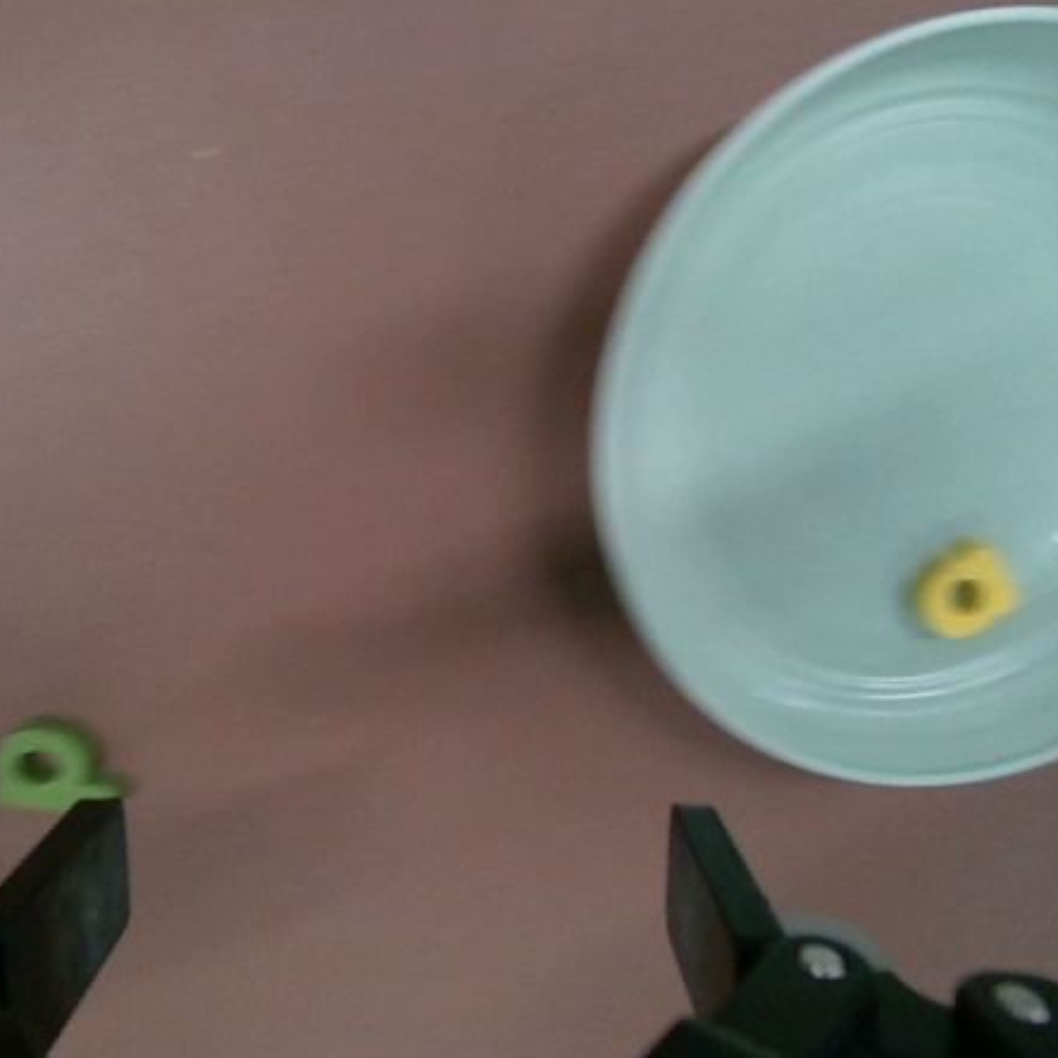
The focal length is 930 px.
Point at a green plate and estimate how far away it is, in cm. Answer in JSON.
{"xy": [918, 320], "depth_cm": 24.7}
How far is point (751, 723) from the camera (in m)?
0.25
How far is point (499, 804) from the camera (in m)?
0.27
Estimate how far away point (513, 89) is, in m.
0.23
